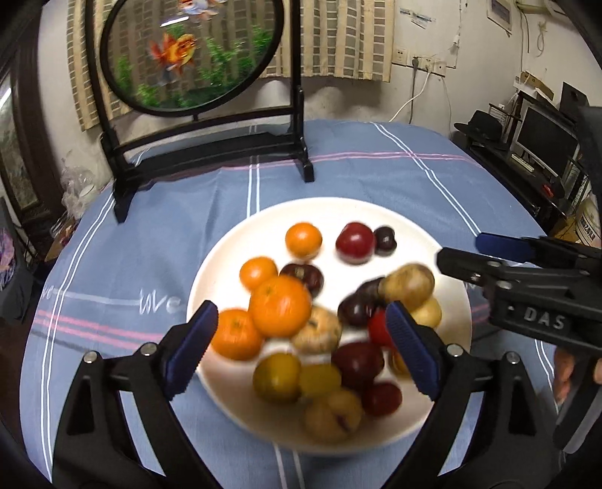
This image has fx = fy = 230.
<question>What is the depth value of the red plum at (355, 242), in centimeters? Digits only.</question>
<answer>21.7</answer>
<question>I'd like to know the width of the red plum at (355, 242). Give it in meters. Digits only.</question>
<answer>0.039</answer>
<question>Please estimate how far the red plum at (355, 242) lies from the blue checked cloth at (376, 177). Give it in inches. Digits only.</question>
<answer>7.4</answer>
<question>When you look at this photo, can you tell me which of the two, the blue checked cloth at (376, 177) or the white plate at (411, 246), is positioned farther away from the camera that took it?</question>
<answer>blue checked cloth</answer>
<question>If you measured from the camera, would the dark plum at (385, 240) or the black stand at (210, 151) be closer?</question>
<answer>dark plum</answer>
